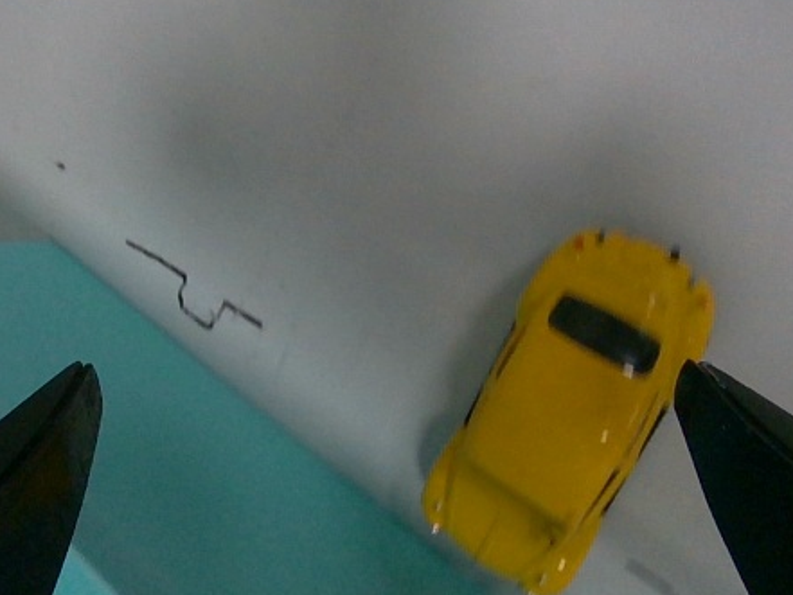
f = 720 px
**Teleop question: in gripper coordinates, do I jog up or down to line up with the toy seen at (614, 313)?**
down

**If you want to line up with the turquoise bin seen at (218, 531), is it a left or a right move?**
left

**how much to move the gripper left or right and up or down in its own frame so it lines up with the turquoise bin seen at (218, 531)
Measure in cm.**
3.5 left, then 10.6 down

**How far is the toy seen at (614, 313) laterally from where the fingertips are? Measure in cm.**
6.7 right

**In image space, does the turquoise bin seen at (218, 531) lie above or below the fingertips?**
below

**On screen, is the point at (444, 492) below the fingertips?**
yes

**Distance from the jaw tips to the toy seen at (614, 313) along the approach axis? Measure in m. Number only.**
0.066

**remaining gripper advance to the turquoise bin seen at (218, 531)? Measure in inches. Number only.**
2.0

